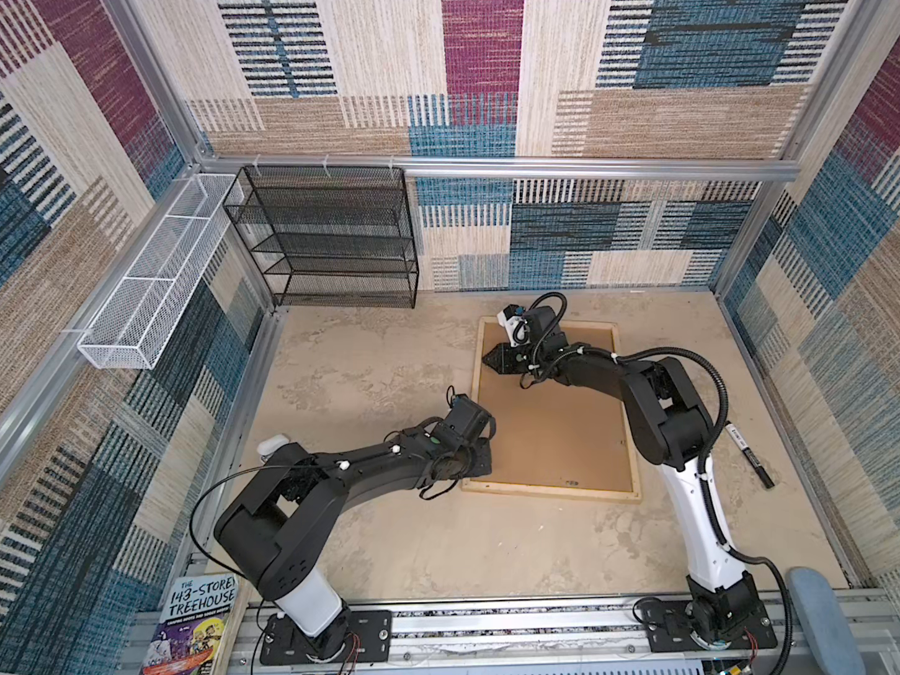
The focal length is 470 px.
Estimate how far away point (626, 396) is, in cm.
65.2
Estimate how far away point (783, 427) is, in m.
1.035
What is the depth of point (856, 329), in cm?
82.9
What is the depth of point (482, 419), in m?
0.742
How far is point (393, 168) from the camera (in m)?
0.935
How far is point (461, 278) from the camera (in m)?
1.243
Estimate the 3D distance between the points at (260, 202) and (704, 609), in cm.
109.0
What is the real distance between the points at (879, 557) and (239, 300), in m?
1.387
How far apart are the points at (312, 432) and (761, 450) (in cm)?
91.7
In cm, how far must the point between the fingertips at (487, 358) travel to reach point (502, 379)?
9.5
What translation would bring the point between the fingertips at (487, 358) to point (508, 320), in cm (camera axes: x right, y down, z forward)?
4.4, -8.5, -6.5
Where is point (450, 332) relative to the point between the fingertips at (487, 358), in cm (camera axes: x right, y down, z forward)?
-9.1, -6.1, 8.1
